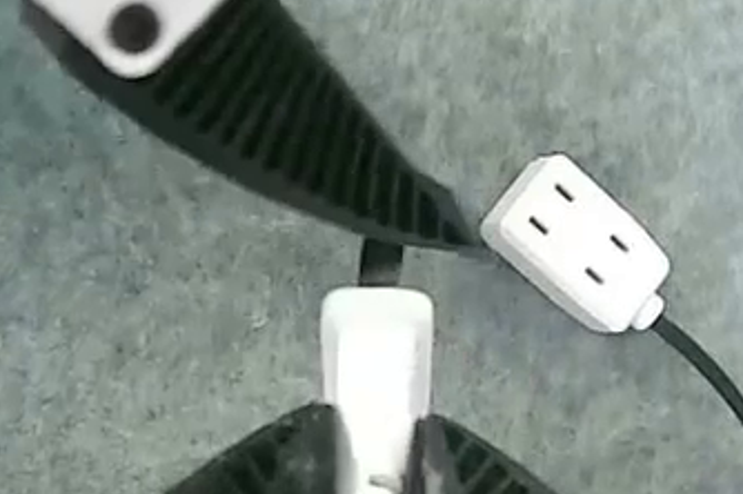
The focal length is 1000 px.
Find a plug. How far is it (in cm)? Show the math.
Pixel: (559, 230)
Edge pixels: (511, 187), (659, 313)
Span in pixels = sqrt((659 - 511)^2 + (313 - 187)^2) = 194 px
True span ≈ 5.9 cm
Distance = focal length * true span / span in pixels = 1000 * 5.9 / 194 = 30.4 cm
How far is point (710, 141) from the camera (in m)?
0.312
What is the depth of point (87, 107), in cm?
26.5
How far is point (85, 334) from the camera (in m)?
0.264
